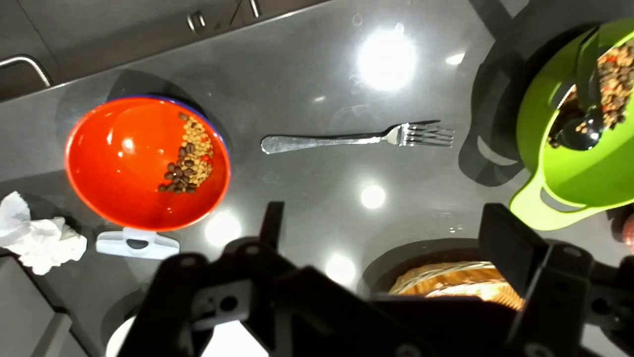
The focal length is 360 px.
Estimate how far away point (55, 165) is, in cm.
36.6
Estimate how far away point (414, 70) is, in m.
0.375
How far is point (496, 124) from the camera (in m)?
0.417
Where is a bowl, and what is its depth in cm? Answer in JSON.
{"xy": [124, 142], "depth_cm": 35.5}
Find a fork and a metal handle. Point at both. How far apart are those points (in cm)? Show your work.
Fork: pixel (408, 134), depth ≈ 40.6 cm
Metal handle: pixel (276, 144), depth ≈ 39.1 cm
Difference across the image ≈ 14.7 cm
Depth difference = 40.6 - 39.1 = 1.5 cm
Total distance = √(difference across the image² + depth difference²) = √(14.7² + 1.5²) = 14.8 cm
